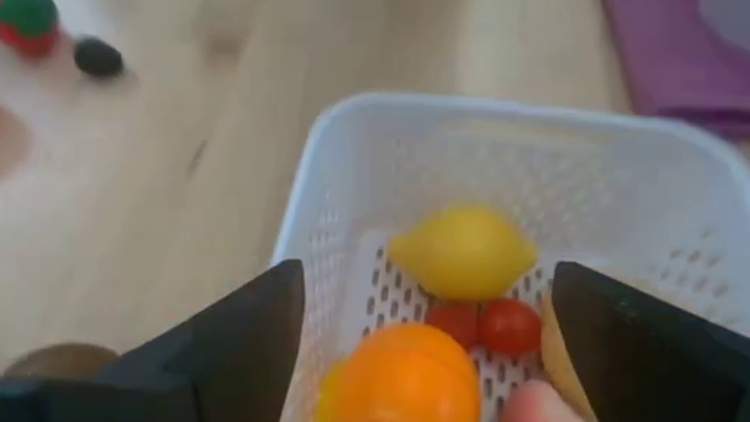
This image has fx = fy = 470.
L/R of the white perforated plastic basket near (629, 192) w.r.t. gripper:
right
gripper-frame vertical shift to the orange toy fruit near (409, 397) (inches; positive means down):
2.3
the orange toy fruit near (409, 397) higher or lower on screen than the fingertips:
lower
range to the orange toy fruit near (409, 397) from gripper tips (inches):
2.6
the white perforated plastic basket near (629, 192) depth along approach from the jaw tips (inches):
3.5
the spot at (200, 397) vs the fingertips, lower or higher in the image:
lower
